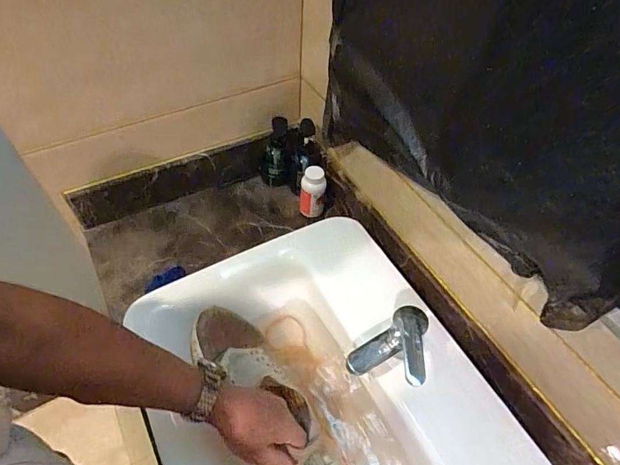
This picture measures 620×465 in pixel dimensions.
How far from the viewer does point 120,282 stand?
0.83 metres

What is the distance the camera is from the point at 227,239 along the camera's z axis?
93.5cm

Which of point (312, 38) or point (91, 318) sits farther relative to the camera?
point (312, 38)

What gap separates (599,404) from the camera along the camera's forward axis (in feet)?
1.73

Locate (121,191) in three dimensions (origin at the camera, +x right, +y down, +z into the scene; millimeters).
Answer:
(-423, -93, 906)

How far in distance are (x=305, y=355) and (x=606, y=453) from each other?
0.44 m

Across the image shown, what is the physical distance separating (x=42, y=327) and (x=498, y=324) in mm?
614

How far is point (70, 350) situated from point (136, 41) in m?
0.71

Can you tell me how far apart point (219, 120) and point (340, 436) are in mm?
703

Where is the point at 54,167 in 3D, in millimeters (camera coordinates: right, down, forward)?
(-499, -127, 785)

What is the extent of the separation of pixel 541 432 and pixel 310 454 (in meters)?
0.36

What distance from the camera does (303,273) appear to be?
749mm

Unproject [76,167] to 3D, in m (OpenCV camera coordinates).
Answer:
(-0.473, -0.132, 0.817)

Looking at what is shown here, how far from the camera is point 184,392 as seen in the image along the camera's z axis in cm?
43.4

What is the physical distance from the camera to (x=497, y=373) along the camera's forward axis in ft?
2.15

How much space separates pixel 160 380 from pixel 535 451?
1.658 feet

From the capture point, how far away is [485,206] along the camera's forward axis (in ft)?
1.58

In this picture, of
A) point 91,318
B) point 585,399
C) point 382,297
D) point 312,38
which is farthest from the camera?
point 312,38

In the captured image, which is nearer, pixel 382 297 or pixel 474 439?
pixel 474 439

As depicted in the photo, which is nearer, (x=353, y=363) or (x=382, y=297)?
(x=353, y=363)

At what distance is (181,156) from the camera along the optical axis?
930 millimetres

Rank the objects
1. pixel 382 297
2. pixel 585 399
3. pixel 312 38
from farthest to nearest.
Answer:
pixel 312 38 → pixel 382 297 → pixel 585 399

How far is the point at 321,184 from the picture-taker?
90.3 centimetres
